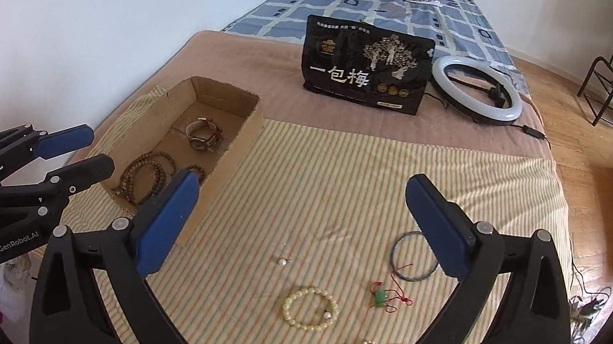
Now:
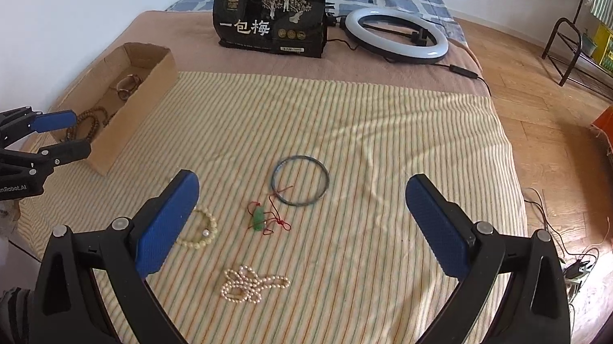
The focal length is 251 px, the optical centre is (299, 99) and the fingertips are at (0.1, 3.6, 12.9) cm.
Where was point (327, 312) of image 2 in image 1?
out of view
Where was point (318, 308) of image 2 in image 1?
out of view
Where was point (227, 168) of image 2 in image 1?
[344, 247]
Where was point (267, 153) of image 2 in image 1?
[383, 230]
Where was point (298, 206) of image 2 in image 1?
[415, 281]
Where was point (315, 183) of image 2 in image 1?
[429, 257]
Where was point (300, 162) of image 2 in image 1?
[415, 238]
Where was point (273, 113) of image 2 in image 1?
[383, 183]
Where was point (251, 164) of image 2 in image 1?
[368, 241]
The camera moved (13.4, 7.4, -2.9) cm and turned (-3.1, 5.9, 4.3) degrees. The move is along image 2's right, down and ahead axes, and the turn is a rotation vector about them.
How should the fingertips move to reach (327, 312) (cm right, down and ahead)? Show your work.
Same point in image 1: out of view, so can't triangulate
Depth by eye ≈ 18.0 cm
Right of the camera ≈ 2.7 cm
Down from the camera ≈ 21.2 cm
From the fingertips = (right, down, depth) - fingertips = (2.7, 21.2, 18.0) - (0.1, 3.6, 12.9) = (2.6, 17.6, 5.1) cm
If I closed now, would that point be between the fingertips? no
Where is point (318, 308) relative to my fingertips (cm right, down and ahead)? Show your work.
Same point in image 1: out of view, so can't triangulate
Depth by eye ≈ 18.5 cm
Right of the camera ≈ 1.9 cm
Down from the camera ≈ 21.0 cm
From the fingertips = (right, down, depth) - fingertips = (1.9, 21.0, 18.5) - (0.1, 3.6, 12.9) = (1.8, 17.4, 5.6) cm
If I closed now, would that point be between the fingertips? no
